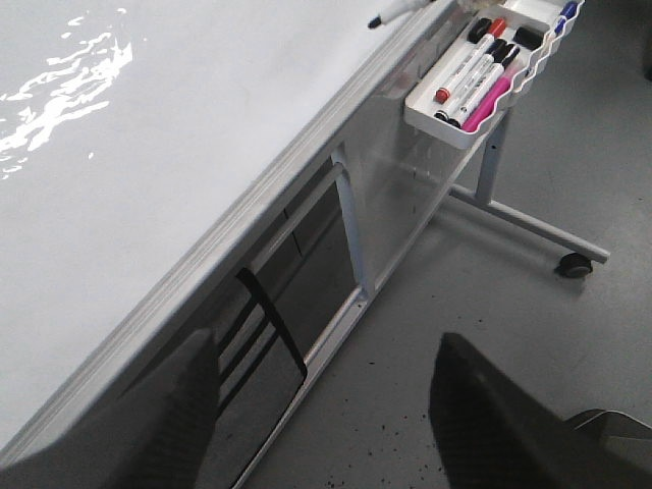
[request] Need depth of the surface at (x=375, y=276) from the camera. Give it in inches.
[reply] 27.9 inches
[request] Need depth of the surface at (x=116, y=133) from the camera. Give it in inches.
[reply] 10.6 inches
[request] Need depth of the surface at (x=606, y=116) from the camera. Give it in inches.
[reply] 53.0 inches
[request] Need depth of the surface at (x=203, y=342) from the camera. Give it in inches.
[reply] 4.0 inches
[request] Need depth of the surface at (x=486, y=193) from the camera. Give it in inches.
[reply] 44.7 inches
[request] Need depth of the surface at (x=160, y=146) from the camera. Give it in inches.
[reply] 11.1 inches
